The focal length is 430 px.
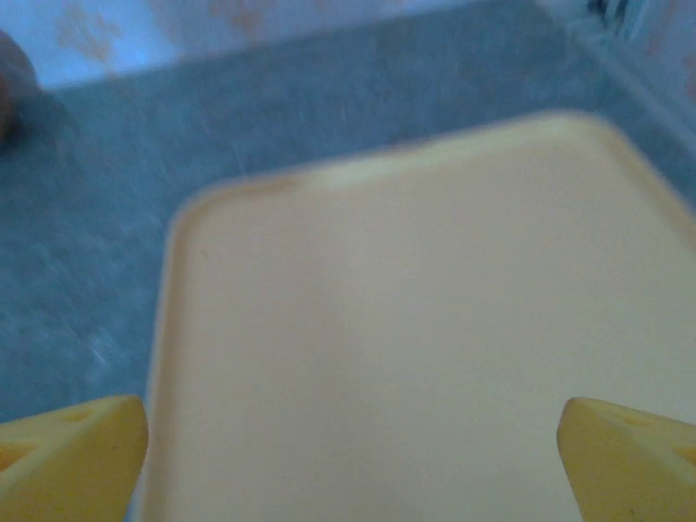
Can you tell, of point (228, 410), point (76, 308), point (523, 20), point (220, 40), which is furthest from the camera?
point (220, 40)

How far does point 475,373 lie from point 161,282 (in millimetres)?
180

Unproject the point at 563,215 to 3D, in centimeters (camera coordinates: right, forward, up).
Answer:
(11.6, 23.2, 2.3)

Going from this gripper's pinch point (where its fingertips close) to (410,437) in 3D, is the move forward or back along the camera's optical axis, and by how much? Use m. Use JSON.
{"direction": "forward", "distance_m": 0.082}

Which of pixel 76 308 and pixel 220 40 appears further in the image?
pixel 220 40

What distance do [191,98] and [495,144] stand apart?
0.846 feet

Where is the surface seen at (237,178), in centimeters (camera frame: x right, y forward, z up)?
(-7.9, 29.2, 5.4)

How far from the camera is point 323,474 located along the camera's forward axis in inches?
6.73

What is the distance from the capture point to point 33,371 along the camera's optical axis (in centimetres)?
22.2

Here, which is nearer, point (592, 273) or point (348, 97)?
point (592, 273)

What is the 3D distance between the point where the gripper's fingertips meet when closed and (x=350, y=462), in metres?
0.093

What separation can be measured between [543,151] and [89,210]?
1.001 ft

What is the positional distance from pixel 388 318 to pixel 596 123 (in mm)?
180

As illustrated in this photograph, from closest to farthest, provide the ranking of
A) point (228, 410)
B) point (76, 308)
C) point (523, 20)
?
point (228, 410) → point (76, 308) → point (523, 20)

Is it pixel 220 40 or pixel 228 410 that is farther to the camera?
pixel 220 40

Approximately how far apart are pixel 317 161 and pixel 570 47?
0.745 ft

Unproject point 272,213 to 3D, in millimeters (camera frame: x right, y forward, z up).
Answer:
(-49, 262, 27)

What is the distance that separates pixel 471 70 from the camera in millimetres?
334

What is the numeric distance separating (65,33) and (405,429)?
0.445m

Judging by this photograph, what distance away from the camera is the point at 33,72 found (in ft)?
1.320

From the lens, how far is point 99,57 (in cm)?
40.1

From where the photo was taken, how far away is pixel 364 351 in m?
0.200

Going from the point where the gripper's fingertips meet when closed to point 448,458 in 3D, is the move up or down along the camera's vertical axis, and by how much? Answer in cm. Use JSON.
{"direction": "down", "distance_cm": 4.5}

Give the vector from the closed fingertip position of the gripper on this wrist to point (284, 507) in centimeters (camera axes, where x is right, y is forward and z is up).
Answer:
(-2.7, 7.2, -6.3)

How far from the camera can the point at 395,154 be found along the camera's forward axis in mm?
270

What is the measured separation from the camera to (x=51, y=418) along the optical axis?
78 millimetres

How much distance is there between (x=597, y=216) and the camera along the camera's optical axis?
0.750 ft
